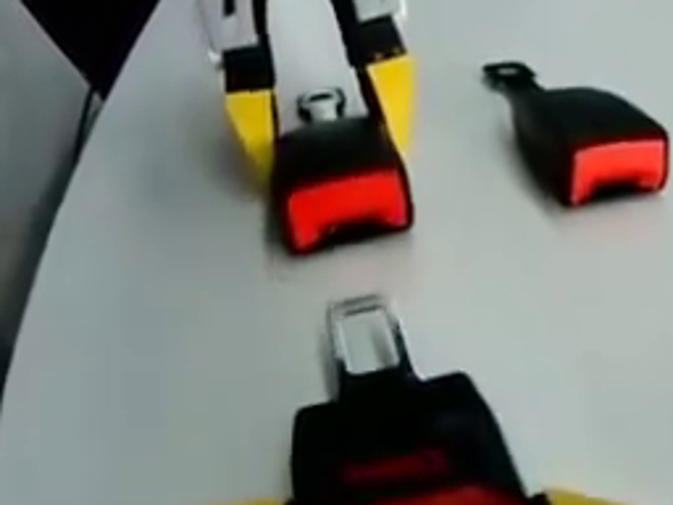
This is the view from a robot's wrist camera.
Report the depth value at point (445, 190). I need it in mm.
About 231 millimeters.
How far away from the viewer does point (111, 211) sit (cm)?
About 26.9 centimeters.
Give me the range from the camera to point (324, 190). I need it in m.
About 0.196 meters.
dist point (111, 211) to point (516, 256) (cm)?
About 19.7 centimeters.
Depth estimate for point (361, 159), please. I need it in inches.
About 7.9 inches.
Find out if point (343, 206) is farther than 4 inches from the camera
Yep.
